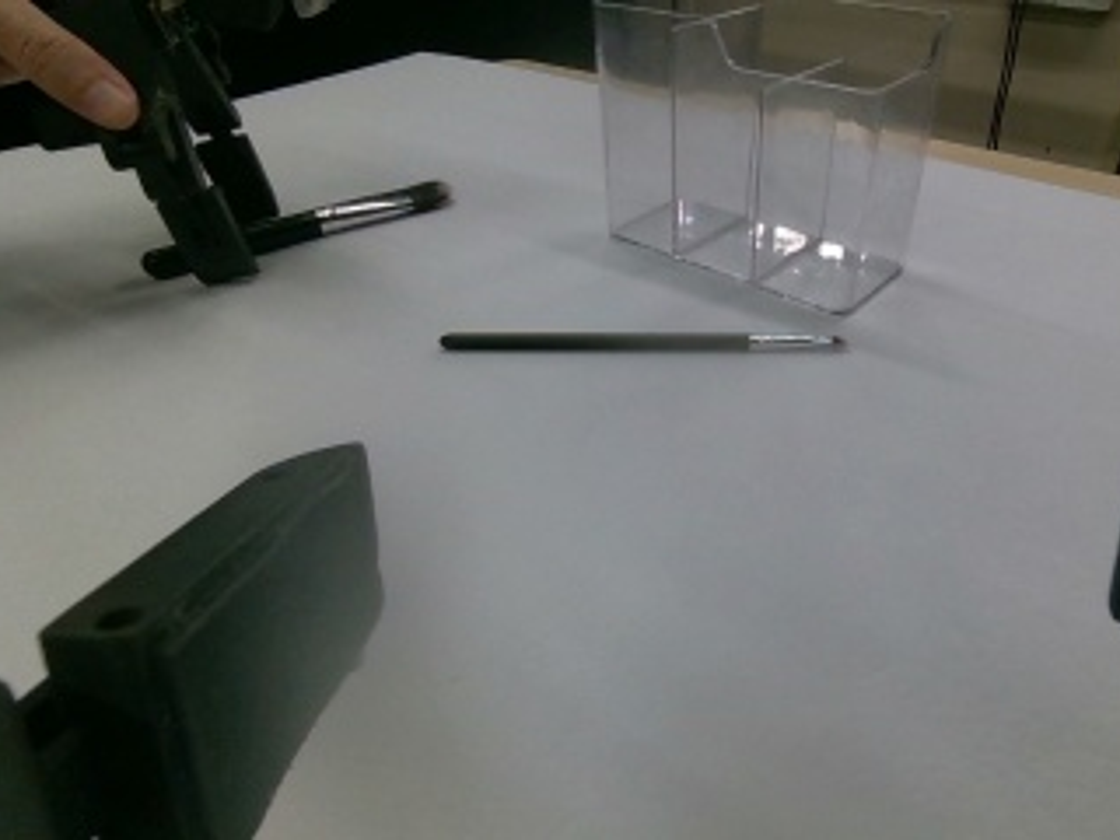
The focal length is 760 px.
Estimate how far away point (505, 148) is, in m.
0.460
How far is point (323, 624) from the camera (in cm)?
7.1
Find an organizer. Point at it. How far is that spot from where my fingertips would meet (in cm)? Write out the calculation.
Where the fingertips would meet: at (734, 462), depth ≈ 11.2 cm
Organizer: at (764, 96), depth ≈ 26.6 cm
Ahead = object depth - fingertip depth = 26.6 - 11.2 = 15.4 cm
Right of the fingertips ≈ 2.3 cm
Down from the fingertips ≈ -11.9 cm
Distance = sqrt(ahead^2 + right^2 + down^2) = sqrt(15.4^2 + 2.3^2 + (-11.9)^2) = 19.6 cm
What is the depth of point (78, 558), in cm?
20.2
